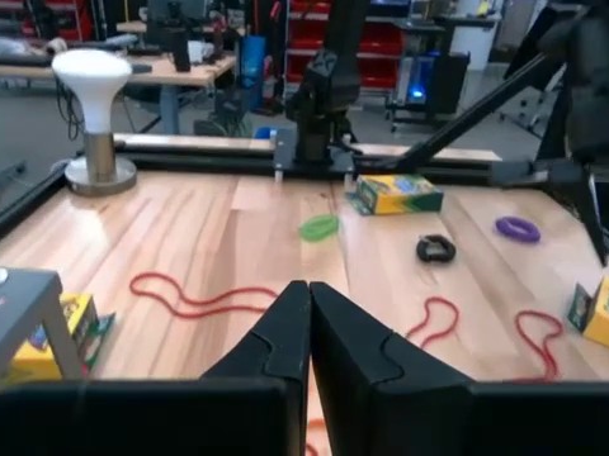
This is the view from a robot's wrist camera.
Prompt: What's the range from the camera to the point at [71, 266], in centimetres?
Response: 41 centimetres.

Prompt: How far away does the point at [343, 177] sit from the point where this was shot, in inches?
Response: 25 inches.

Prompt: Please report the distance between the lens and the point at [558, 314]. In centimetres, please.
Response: 40 centimetres.

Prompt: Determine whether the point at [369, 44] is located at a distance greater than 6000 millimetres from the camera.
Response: No.

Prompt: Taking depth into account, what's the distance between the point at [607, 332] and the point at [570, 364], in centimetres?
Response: 5 centimetres.

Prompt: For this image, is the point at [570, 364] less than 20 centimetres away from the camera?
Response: No.

